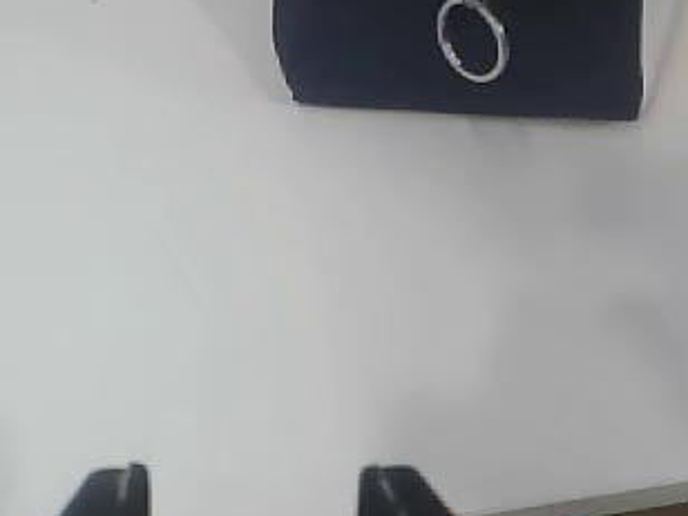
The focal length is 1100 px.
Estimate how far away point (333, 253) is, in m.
0.397
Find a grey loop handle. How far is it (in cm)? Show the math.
Position in the image: (479, 7)
Edges: (473, 1), (473, 81)
Apparent size = 81 - 1 = 80 px
Physical size: about 2.9 cm
Distance = focal length * physical size / apparent size = 1100 * 2.9 / 80 = 39.9 cm
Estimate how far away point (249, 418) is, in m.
0.363
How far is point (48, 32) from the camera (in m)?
0.467
